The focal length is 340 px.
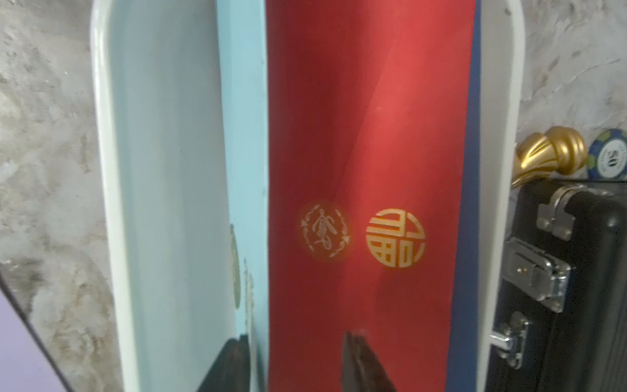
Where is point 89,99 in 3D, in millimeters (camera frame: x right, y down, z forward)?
(-111, -44, 161)

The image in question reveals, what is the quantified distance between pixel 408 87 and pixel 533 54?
0.15 meters

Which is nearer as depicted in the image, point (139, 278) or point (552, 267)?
point (139, 278)

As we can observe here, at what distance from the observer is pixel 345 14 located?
123mm

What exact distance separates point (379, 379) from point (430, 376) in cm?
10.5

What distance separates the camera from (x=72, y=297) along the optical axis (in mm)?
185

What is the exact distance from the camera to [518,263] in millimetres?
233

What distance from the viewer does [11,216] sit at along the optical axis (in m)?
0.17

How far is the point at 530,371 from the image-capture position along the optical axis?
23.7cm

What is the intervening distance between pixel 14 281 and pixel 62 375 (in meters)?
0.06

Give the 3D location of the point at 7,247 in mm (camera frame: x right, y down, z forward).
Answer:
(-155, 24, 169)

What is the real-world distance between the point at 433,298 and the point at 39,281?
196mm

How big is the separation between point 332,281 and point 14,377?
0.18m

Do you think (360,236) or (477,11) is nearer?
(477,11)

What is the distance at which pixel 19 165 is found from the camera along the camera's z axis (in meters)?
0.16

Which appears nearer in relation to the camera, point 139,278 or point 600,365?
point 139,278

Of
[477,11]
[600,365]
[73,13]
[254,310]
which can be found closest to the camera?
[254,310]

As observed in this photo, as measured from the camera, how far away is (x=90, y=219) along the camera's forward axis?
0.18 m

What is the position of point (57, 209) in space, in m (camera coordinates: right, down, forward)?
(-0.131, 0.006, 0.171)

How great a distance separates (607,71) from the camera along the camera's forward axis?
9.47 inches

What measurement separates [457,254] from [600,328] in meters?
0.12

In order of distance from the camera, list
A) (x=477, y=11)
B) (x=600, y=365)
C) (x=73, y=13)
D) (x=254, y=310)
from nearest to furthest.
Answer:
(x=254, y=310) → (x=477, y=11) → (x=73, y=13) → (x=600, y=365)

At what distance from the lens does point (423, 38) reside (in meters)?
0.12
